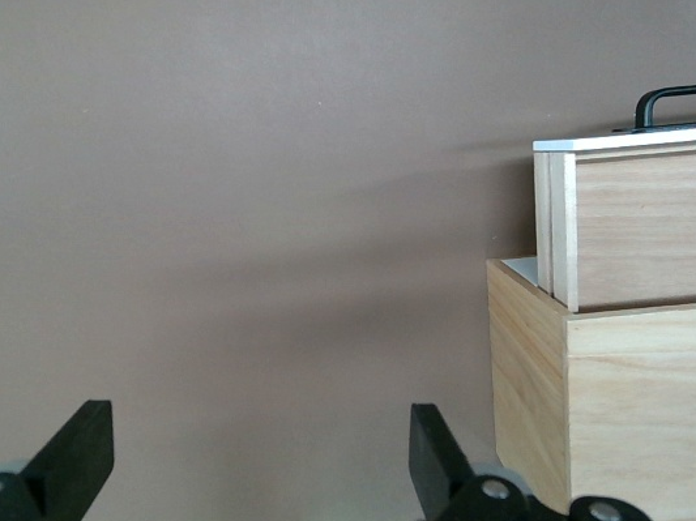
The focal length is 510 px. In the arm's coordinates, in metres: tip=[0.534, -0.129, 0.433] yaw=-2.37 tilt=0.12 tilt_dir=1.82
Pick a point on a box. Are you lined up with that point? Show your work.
Box: pixel (620, 197)
Spot straight below the gripper: (309, 200)
Gap right in the picture ≈ 0.281 m
Gap up in the picture ≈ 0.021 m
Picture right, in the arm's axes = (cos(yaw), sin(yaw)) = (cos(-2.37), sin(-2.37)) = (-0.717, -0.697)
Picture up, in the arm's axes = (-sin(yaw), cos(yaw)) = (0.697, -0.717)
Move = gap right · picture right + gap up · picture up = 0.281 · (-0.717, -0.697) + 0.021 · (0.697, -0.717) = (-0.187, -0.211) m
New position = tip + move = (0.534, -0.129) + (-0.187, -0.211) = (0.347, -0.340) m
Length of the move = √((-0.187)² + (-0.211)²) = 0.282 m
Lined up (within 0.02 m)? 0.282 ≥ 0.02, so no
